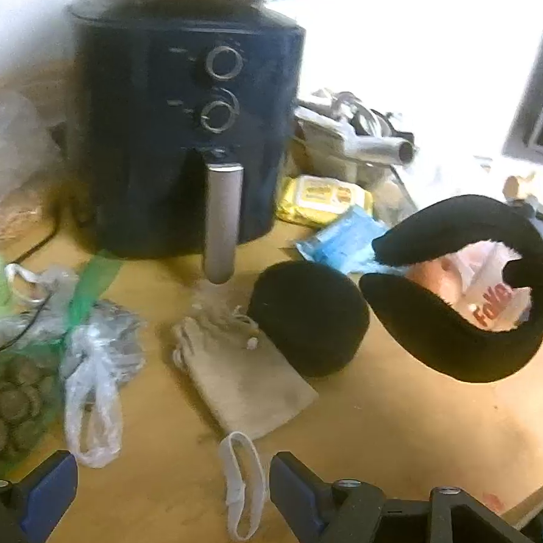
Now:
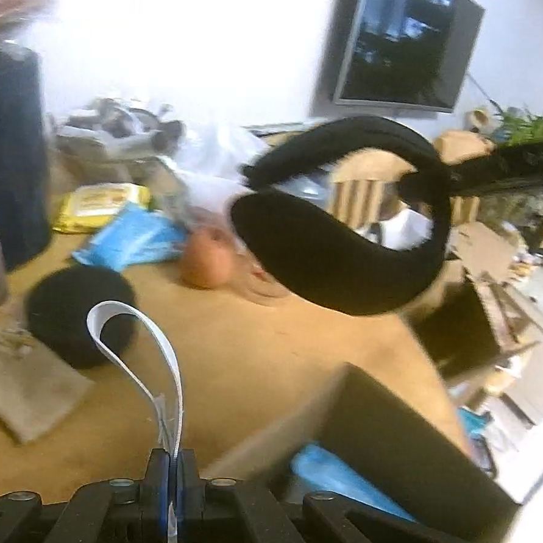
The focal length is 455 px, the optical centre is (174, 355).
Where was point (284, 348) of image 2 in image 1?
[488, 399]
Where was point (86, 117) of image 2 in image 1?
[315, 104]
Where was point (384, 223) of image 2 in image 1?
out of view
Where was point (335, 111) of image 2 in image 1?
[528, 155]
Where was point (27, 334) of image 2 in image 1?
[254, 324]
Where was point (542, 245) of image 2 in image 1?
out of view
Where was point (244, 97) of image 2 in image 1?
[448, 121]
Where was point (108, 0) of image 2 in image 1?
out of view
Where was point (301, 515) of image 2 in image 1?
on the gripper
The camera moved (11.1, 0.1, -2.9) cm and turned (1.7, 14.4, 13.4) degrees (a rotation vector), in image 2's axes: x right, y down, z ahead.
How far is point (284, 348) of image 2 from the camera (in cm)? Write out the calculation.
Match in image 1: (488, 399)
Lens distortion: too large to triangulate
Depth by eye ≈ 51.5 cm
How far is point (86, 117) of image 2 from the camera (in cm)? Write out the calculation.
Match in image 1: (315, 104)
Lens distortion: too large to triangulate
Depth by eye ≈ 64.2 cm
